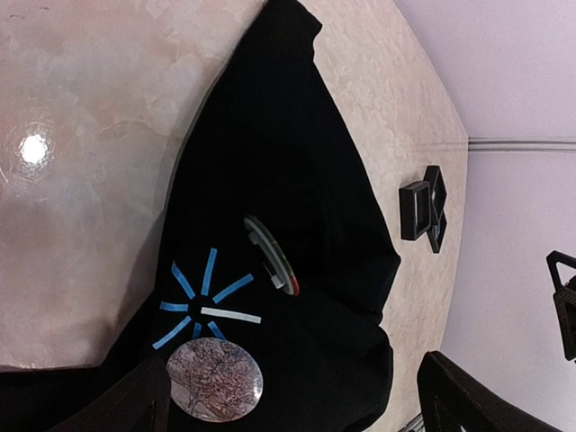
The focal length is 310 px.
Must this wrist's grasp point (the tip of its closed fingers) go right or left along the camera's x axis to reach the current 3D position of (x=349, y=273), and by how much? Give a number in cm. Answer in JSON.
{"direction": "right", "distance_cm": 4.9}

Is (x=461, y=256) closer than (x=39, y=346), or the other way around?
(x=39, y=346)

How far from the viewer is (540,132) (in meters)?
0.597

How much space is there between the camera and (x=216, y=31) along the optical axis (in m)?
0.185

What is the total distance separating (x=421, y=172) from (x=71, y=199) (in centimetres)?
45.0

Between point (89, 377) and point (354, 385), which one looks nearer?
point (89, 377)

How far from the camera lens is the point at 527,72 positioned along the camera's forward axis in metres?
0.436

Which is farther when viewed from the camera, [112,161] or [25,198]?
[112,161]

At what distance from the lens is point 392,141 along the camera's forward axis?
0.373 m

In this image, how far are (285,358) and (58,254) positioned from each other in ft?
0.405

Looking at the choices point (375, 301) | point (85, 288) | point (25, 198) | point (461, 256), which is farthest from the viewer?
point (461, 256)

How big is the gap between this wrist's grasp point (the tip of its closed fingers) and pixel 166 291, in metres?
0.061

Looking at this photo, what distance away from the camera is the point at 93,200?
0.141m

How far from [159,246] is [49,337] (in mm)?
83

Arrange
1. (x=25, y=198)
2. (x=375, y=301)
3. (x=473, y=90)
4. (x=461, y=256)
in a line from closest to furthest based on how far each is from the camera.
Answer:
(x=25, y=198)
(x=375, y=301)
(x=473, y=90)
(x=461, y=256)

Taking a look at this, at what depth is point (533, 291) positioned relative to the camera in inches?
22.77

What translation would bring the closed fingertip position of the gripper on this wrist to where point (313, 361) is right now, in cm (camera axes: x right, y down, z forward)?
(1.3, 2.4, 5.9)

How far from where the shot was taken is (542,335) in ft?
1.745

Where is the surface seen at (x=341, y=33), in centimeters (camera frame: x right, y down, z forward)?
(5.6, -18.5, 28.7)

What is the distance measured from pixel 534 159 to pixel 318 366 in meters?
0.829

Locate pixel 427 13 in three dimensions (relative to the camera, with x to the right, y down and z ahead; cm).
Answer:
(22.6, -32.0, 40.3)

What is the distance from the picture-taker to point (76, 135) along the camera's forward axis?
0.132 m

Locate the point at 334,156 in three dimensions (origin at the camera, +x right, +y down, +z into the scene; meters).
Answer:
(0.041, -0.050, 0.271)

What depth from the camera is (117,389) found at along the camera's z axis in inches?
2.78

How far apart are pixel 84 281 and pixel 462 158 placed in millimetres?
752

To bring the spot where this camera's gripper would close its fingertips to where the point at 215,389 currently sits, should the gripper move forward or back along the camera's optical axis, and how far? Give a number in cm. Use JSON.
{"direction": "forward", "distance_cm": 3.0}

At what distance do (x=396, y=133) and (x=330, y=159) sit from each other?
0.541ft
